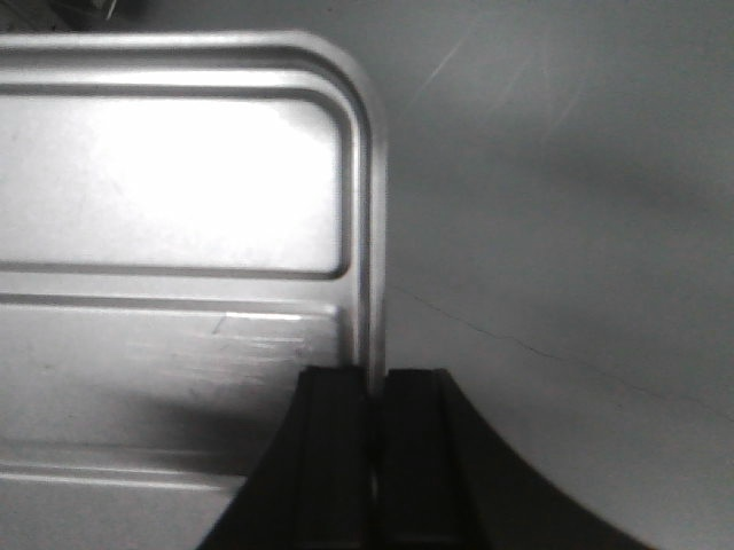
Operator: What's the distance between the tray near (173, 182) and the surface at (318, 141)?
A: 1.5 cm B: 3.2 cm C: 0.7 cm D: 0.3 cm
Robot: B
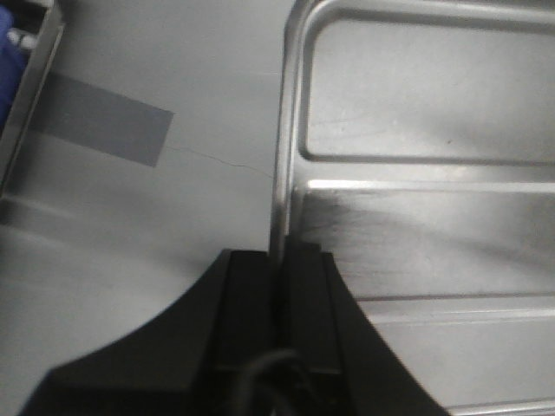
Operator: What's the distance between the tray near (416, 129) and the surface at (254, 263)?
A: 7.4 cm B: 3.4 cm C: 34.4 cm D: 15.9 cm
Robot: A
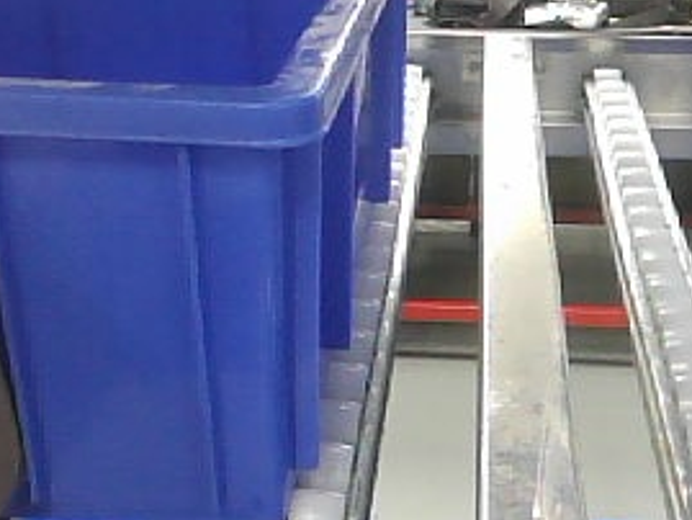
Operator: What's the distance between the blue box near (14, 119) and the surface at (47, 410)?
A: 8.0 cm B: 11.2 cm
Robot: B
